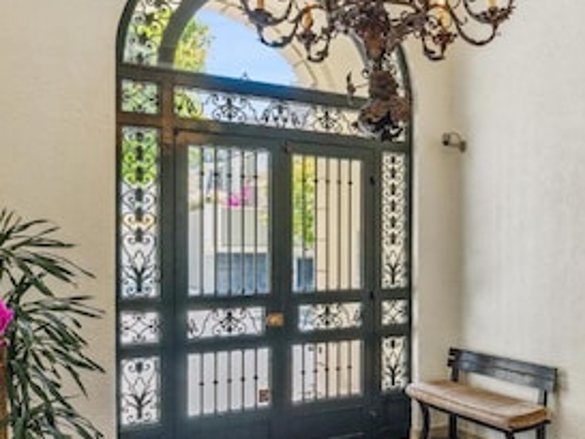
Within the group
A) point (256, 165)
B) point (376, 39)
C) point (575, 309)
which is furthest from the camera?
point (256, 165)

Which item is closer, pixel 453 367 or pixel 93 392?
pixel 93 392

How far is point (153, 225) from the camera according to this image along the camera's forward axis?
4.42m

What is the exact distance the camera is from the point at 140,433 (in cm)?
431

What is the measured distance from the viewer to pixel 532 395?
4.20 m

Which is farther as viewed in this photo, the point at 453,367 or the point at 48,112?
the point at 453,367

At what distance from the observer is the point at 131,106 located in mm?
4413

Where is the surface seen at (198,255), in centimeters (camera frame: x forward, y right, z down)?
(451, -59, 25)

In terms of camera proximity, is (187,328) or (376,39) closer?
(376,39)

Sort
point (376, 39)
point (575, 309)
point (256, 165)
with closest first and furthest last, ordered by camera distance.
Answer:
point (376, 39)
point (575, 309)
point (256, 165)

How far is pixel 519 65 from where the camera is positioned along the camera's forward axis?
445 centimetres

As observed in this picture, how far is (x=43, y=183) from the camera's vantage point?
4.15 m

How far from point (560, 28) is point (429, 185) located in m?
1.53

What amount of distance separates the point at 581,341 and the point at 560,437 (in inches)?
26.5

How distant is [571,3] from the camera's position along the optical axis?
4015 mm

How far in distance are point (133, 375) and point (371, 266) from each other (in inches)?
71.5

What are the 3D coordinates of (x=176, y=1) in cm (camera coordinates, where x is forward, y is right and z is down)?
(455, -70, -140)

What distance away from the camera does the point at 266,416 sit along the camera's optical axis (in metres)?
4.64

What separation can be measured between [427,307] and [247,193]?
1.64 m

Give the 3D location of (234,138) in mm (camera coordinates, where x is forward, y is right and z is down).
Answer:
(4605, -353, -538)

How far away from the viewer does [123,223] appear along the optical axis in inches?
172

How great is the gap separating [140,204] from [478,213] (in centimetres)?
242

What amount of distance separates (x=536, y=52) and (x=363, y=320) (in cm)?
232
